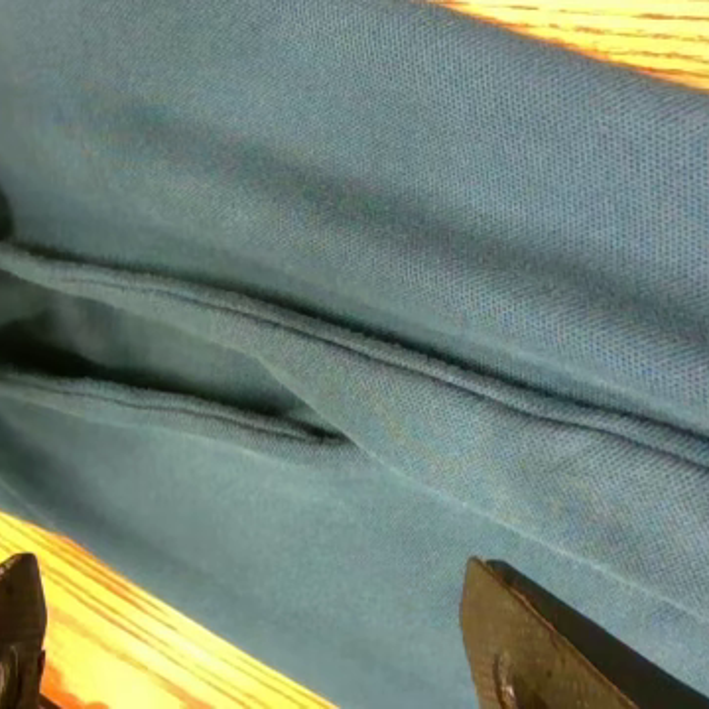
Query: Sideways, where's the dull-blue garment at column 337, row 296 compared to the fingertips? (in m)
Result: Around 0.017 m to the right.
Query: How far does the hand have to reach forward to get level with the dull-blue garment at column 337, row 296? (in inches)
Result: Approx. 3.3 in.
